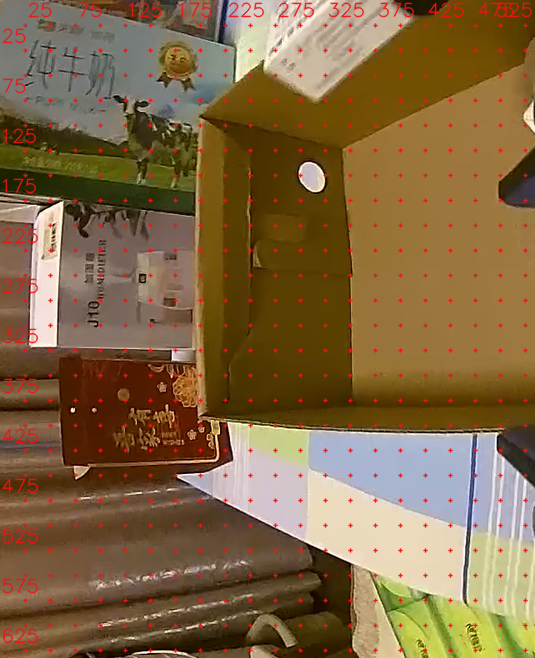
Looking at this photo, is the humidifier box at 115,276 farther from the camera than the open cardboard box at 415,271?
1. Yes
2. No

1

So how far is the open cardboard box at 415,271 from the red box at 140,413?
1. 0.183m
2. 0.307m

2

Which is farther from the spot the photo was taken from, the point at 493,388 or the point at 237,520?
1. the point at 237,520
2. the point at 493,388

1

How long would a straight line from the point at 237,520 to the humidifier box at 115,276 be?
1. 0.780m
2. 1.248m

2

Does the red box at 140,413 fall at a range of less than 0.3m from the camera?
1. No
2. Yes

1

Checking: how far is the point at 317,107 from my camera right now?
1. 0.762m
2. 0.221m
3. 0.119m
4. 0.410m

4

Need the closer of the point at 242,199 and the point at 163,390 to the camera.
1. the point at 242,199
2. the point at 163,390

1

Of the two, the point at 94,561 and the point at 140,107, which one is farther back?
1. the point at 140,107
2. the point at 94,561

2

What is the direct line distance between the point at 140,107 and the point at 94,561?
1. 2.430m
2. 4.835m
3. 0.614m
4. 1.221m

4

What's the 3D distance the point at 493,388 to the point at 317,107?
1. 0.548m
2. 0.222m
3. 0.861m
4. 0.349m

2

